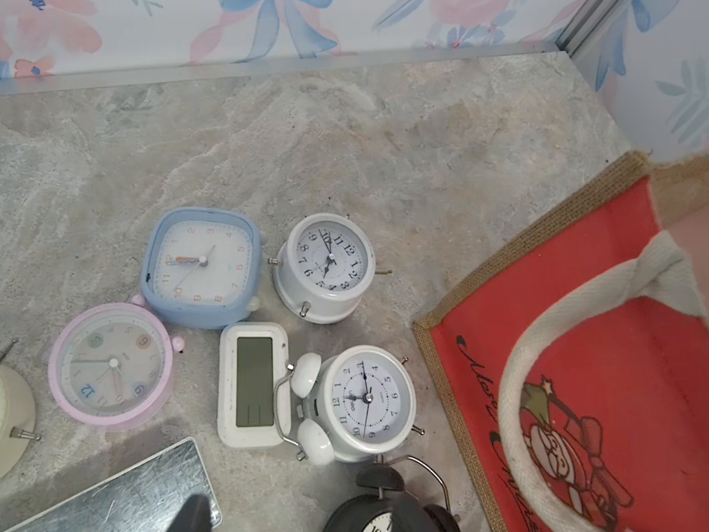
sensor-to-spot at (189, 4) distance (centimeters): 44
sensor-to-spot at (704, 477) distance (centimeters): 21
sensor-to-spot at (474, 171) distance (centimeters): 53
